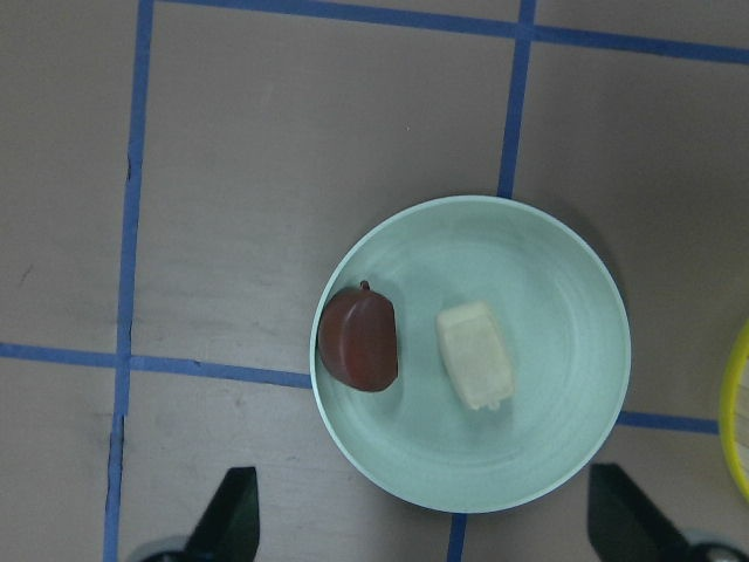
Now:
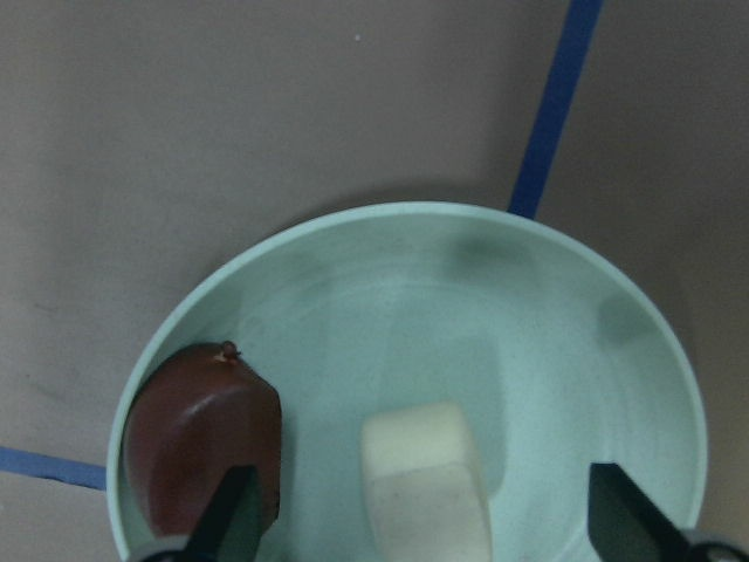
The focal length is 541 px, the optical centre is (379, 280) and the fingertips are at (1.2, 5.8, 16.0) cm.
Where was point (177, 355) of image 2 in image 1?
[337, 293]
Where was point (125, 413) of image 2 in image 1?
[317, 325]
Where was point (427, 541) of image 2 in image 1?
[476, 365]
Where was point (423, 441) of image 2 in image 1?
[465, 310]
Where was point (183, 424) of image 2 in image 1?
[350, 316]
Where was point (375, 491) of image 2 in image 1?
[445, 336]
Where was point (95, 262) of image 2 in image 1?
[289, 256]
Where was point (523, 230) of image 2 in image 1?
[501, 204]
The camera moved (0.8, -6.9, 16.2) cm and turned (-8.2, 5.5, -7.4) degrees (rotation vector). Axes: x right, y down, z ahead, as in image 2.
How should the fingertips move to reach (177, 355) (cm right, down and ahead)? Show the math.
In image 1: (337, 293)
Lens distortion: small
Corrected for the turn = (337, 293) rotated by (8.2, -5.5, 7.4) degrees = (287, 206)
Parallax in y = 206 - 355 = -149 px
Pixels from centre = 206 - 280 = -74 px
Depth = (focal length * move down - pixels from centre * move ahead) / parallax = (541 * (-6.9) - (-74) * 16.2) / (-149) = (-3732.9 - (-1198.8)) / (-149) = -2534.1 / (-149) = 17.0 cm
Right of the camera = (x - centre x) * depth / focal length = (177 - 379) * 17.0 / 541 = -6.3 cm
Down from the camera = (y - centre y) * depth / focal length = (355 - 280) * 17.0 / 541 = 2.4 cm
From the fingertips = (right, down, depth) - fingertips = (-6.3, 2.4, 17.0) - (1.2, 5.8, 16.0) = (-7.5, -3.4, 1.0) cm
Between the fingers? no
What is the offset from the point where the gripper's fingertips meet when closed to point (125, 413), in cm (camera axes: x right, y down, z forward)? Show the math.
In image 1: (317, 325)
Lens distortion: small
Corrected for the turn = (317, 325) rotated by (8.2, -5.5, 7.4) degrees = (263, 236)
Parallax in y = 236 - 413 = -177 px
Pixels from centre = 236 - 280 = -44 px
Depth = (focal length * move down - pixels from centre * move ahead) / parallax = (541 * (-6.9) - (-44) * 16.2) / (-177) = (-3732.9 - (-712.8)) / (-177) = -3020.1 / (-177) = 17.1 cm
Right of the camera = (x - centre x) * depth / focal length = (125 - 379) * 17.1 / 541 = -8.0 cm
Down from the camera = (y - centre y) * depth / focal length = (413 - 280) * 17.1 / 541 = 4.2 cm
From the fingertips = (right, down, depth) - fingertips = (-8.0, 4.2, 17.1) - (1.2, 5.8, 16.0) = (-9.2, -1.6, 1.1) cm
Between the fingers? no
